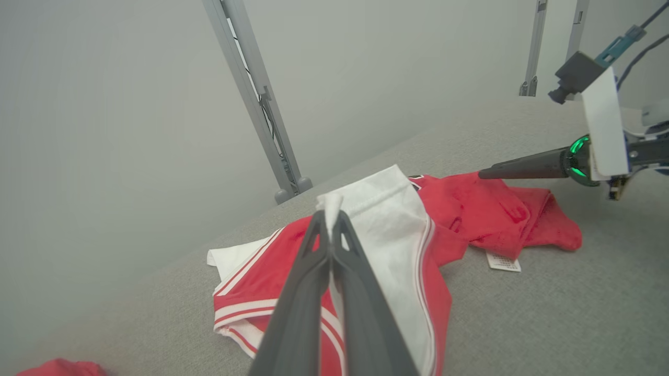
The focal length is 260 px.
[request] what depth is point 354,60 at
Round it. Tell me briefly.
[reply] Maybe 64 centimetres.
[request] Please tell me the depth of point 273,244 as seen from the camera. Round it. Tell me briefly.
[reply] I'd say 28 centimetres.
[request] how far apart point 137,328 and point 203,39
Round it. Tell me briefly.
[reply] Roughly 49 centimetres in a straight line.
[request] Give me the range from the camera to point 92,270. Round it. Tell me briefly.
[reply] I'd say 54 centimetres.
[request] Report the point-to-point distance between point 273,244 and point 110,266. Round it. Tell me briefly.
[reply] Around 53 centimetres, point to point.
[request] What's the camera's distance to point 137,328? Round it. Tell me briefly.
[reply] The depth is 27 centimetres.
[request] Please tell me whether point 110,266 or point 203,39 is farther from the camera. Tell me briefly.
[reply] I'd go with point 110,266.
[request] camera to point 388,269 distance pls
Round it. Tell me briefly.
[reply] About 14 centimetres.
